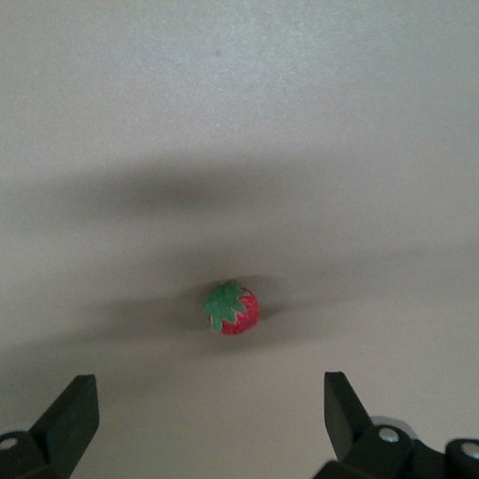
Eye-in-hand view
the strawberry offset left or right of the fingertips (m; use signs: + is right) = 0.008
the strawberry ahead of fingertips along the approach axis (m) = 0.067
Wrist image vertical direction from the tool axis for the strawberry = up
